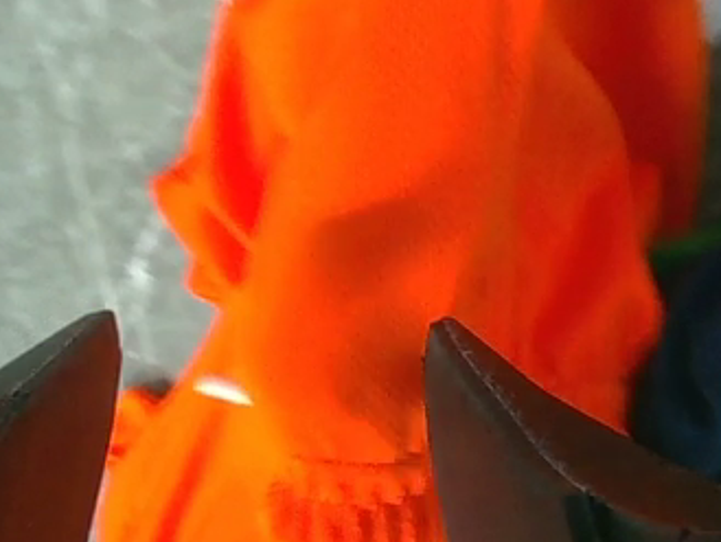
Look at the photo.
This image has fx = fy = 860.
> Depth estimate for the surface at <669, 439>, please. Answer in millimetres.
Looks like 211 mm.
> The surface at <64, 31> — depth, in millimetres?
375 mm.
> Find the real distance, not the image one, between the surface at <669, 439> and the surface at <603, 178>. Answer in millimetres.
64 mm
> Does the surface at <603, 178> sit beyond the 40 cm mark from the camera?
no
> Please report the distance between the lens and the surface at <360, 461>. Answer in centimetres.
Maybe 16.5 cm.
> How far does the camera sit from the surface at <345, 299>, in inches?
Looks like 6.4 in.
